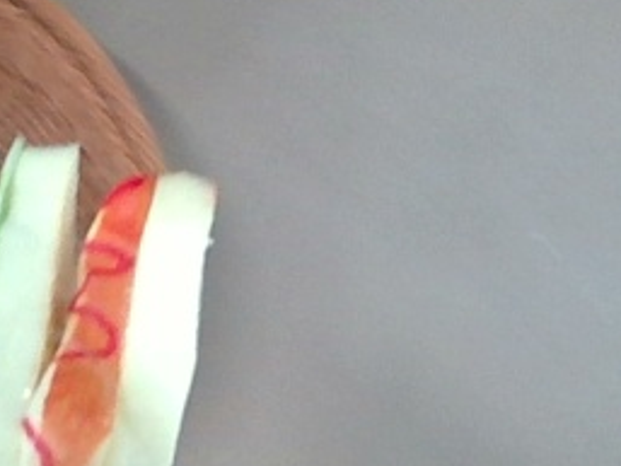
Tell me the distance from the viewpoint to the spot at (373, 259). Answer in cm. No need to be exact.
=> About 47 cm.
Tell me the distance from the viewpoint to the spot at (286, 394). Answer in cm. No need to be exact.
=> About 48 cm.
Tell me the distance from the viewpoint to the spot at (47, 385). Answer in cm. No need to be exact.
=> About 13 cm.
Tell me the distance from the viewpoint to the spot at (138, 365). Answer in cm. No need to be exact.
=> About 14 cm.
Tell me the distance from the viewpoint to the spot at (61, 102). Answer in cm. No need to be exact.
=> About 41 cm.
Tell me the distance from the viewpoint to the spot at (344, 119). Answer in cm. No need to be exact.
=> About 45 cm.
